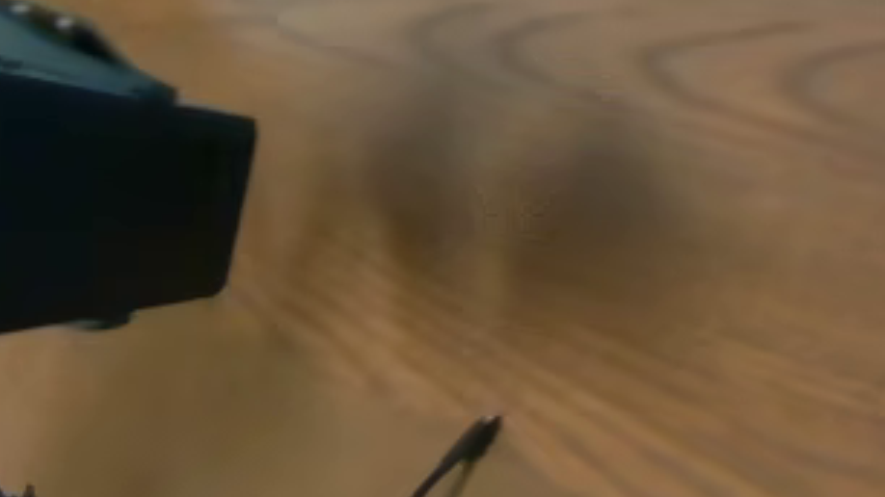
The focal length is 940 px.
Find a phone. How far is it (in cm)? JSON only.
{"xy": [79, 200], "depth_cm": 26.1}
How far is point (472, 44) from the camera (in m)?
0.644
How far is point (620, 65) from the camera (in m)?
0.561
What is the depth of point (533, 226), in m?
0.513
